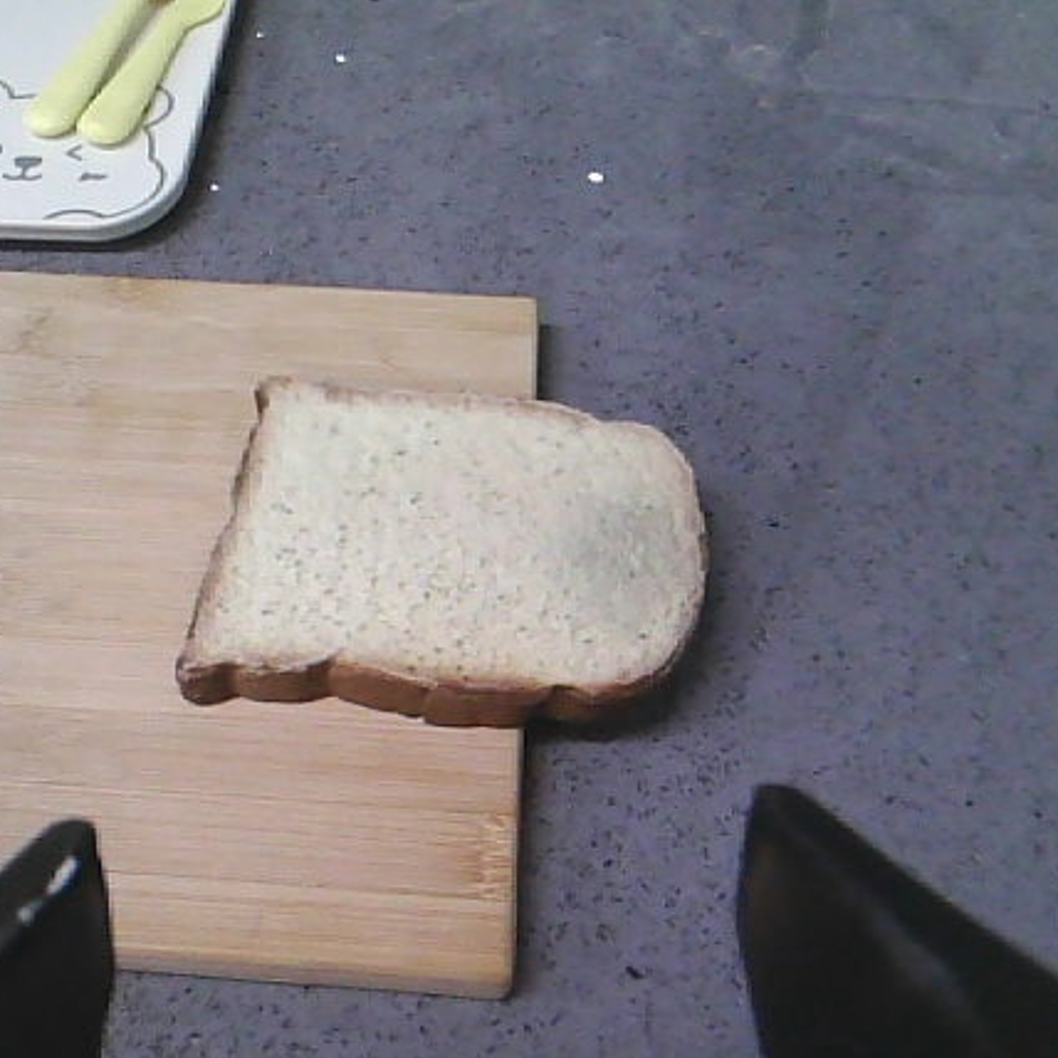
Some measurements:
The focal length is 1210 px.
Would the bread at pixel (458,559) make it through a 7 cm-wide passage?
A. No
B. Yes
-> A.
Range to the bread at pixel (458,559)?
A. 51.4 cm
B. 22.2 cm
C. 14.6 cm
D. 33.8 cm
-> D.
